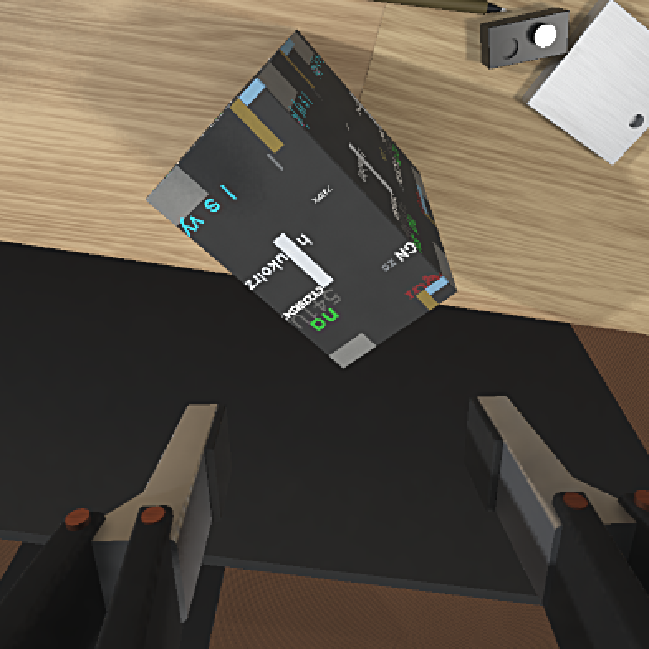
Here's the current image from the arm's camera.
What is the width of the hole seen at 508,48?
About 16 mm

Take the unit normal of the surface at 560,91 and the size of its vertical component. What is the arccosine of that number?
About 0 degrees

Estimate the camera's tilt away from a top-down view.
About 37 degrees

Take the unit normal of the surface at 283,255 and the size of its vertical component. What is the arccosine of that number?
About 0 degrees

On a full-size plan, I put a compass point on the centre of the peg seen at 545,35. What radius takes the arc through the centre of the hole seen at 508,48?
About 26 mm

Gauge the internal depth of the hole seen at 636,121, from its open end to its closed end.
About 11 mm

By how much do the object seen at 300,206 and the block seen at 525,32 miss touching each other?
About 102 mm

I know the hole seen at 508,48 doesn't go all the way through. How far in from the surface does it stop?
About 4 mm

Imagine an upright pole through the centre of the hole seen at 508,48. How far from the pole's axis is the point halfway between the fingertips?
About 141 mm

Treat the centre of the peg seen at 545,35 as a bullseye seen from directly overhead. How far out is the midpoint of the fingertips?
About 168 mm

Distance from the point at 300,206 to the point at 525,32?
About 267 mm

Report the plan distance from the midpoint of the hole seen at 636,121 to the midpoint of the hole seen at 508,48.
About 143 mm

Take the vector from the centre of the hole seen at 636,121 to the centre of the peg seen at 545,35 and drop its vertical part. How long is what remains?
About 127 mm

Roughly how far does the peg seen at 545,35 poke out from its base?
About 10 mm

